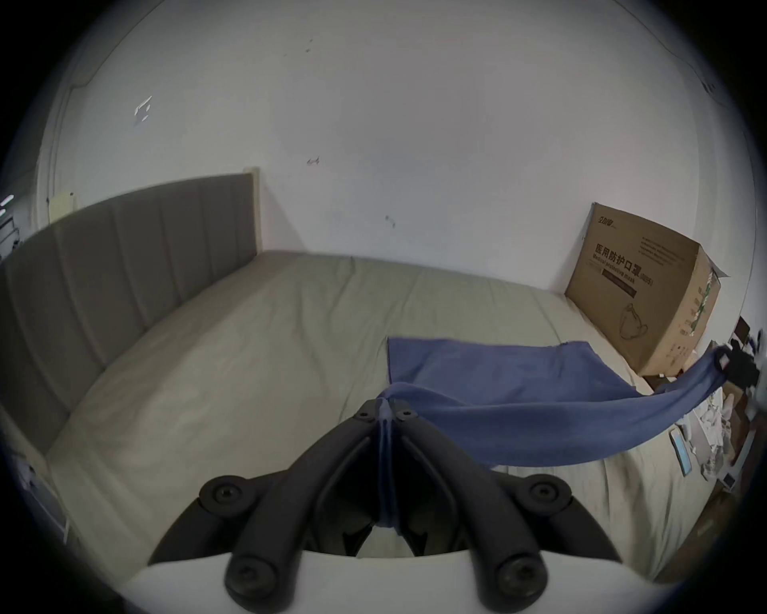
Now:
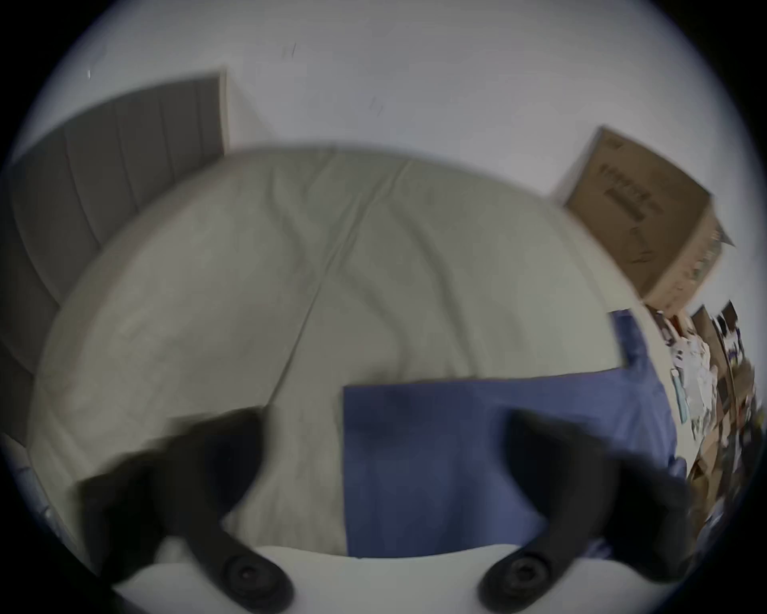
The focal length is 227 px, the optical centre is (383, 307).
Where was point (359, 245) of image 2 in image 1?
[371, 378]
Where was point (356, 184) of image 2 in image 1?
[371, 314]
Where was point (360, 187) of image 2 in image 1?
[374, 316]
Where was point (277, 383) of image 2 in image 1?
hidden
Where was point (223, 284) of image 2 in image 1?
[273, 401]
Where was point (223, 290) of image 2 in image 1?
[274, 406]
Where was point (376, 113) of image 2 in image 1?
[391, 229]
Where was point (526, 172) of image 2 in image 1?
[525, 269]
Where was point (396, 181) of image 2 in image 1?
[404, 307]
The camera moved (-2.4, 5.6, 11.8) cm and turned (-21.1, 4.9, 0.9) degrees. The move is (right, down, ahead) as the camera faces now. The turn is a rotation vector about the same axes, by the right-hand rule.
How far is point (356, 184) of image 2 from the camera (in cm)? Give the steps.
Match in image 1: (371, 314)
Lens distortion: too large to triangulate
Estimated depth ≈ 40.1 cm
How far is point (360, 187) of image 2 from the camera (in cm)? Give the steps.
Match in image 1: (374, 316)
Lens distortion: too large to triangulate
Estimated depth ≈ 39.4 cm
